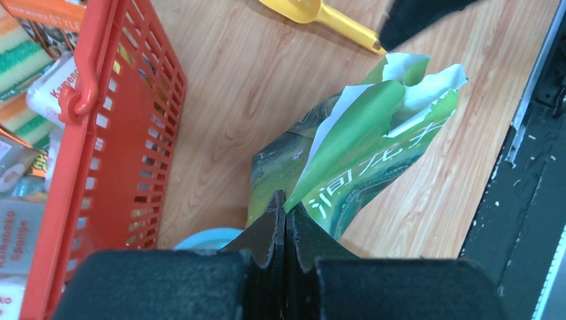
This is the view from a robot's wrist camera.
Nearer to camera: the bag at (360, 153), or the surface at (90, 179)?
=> The bag at (360, 153) is nearer.
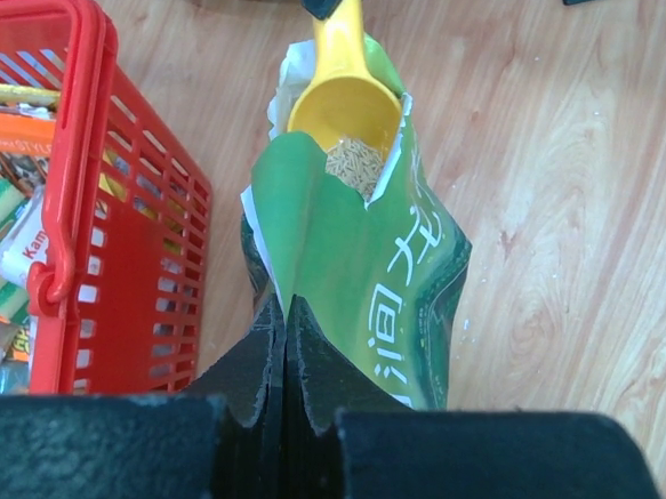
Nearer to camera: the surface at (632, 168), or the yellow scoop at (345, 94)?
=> The yellow scoop at (345, 94) is nearer.
